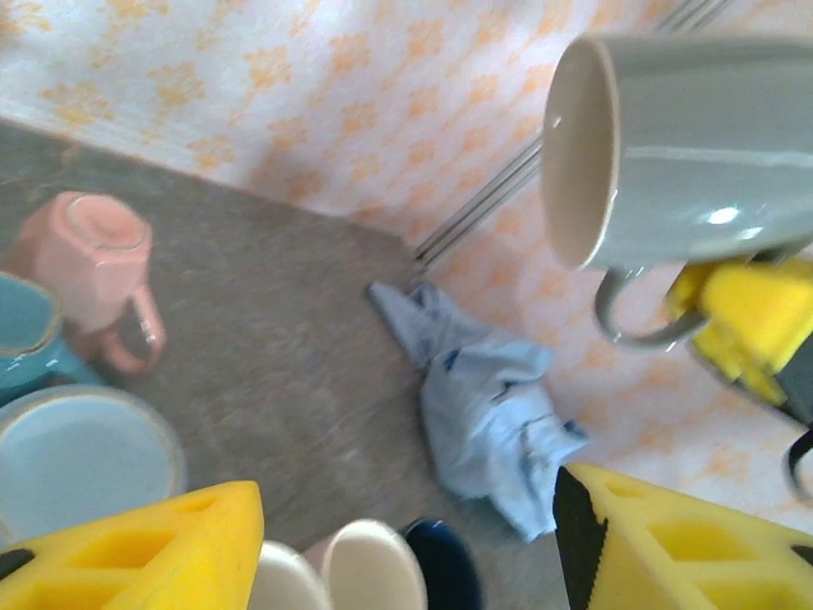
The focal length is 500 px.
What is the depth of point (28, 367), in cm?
25.0
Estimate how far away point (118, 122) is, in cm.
50.8
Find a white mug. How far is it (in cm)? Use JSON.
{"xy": [369, 568], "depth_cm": 33.4}
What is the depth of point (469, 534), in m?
0.558
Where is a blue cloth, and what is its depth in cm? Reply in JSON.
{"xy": [501, 445], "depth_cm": 61.4}
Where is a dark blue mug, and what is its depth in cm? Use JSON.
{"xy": [441, 553], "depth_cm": 41.0}
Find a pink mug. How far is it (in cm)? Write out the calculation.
Pixel: (83, 247)
Endpoints: (44, 206), (163, 348)
Span in the image = sqrt((163 - 44)^2 + (348 - 206)^2) = 185 px
Real span: about 11.2 cm
Depth = focal length * real span / span in the image = 500 * 11.2 / 185 = 30.3 cm
